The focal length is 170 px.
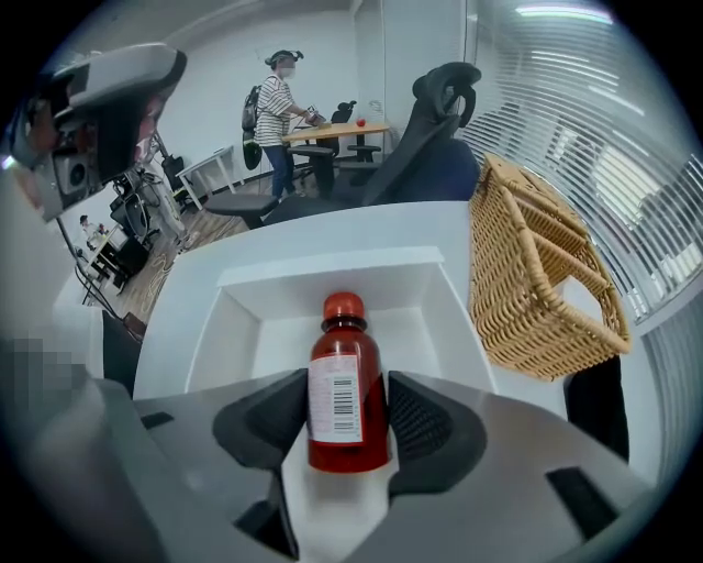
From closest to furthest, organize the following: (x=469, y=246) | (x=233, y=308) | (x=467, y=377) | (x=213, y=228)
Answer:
(x=467, y=377) < (x=233, y=308) < (x=469, y=246) < (x=213, y=228)

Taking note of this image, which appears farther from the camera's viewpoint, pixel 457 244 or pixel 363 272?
pixel 457 244

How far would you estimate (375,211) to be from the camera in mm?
240

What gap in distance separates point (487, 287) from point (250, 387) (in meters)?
0.17

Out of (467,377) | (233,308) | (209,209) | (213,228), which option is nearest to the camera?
(467,377)

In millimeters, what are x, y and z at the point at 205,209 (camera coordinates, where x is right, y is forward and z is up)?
(-414, 358, 217)

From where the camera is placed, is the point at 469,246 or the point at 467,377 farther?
the point at 469,246

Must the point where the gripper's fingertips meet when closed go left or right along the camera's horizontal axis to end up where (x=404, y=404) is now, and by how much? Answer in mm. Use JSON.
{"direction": "right", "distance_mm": 37}

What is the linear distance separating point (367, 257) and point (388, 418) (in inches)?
4.24

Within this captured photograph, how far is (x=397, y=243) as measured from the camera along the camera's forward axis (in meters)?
0.20

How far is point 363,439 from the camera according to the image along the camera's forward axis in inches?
2.80

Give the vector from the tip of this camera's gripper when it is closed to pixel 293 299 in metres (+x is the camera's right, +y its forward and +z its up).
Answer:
(-0.036, 0.014, 0.042)

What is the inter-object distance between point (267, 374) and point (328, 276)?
0.09m

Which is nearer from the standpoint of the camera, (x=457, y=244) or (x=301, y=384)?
(x=301, y=384)

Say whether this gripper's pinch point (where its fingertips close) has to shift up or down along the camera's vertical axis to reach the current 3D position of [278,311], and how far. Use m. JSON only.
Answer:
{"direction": "up", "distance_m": 0.031}

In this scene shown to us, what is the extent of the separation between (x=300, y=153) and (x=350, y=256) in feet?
2.96

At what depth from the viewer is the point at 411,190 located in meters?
0.37

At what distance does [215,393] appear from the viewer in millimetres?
54

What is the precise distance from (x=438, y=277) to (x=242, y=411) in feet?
0.42

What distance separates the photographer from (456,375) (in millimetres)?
87

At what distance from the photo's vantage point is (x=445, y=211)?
0.24 meters

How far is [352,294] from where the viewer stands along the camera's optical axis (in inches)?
4.38

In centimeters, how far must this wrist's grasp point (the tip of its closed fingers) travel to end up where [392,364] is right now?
3.9

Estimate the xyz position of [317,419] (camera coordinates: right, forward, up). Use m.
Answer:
(-0.019, 0.079, -0.077)

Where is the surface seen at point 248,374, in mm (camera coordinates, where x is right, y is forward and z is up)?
(-85, 115, -73)

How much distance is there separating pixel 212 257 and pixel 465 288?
0.34 meters

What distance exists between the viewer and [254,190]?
210.8 cm
